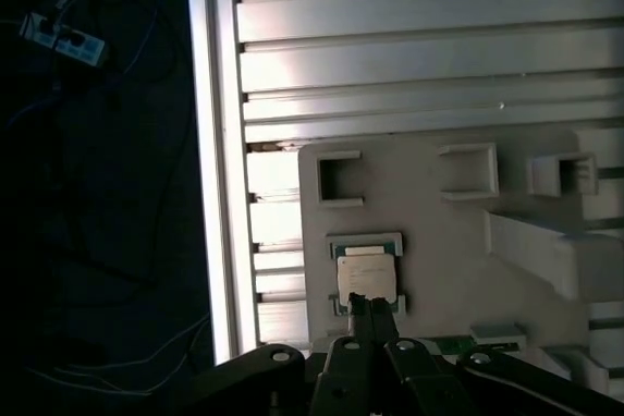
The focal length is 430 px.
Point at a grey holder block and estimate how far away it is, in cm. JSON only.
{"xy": [555, 174], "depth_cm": 29.4}
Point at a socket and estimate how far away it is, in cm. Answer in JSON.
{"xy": [73, 44], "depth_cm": 118.5}
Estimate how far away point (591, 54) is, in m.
0.34
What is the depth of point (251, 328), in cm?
34.3
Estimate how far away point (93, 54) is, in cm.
118.5
